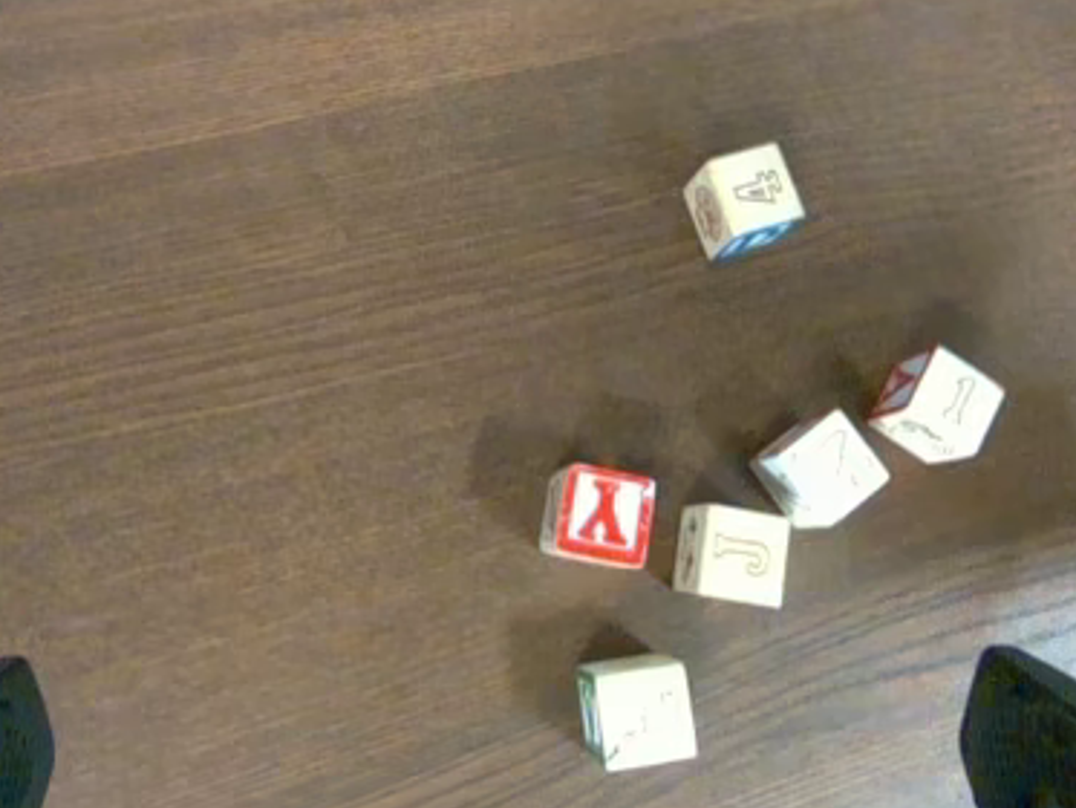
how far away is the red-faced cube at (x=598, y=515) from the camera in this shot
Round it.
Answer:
31 cm
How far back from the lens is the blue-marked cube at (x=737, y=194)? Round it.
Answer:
34 cm
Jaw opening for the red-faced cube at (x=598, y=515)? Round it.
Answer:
4 cm
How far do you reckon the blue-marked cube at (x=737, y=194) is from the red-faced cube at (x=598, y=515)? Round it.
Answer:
13 cm
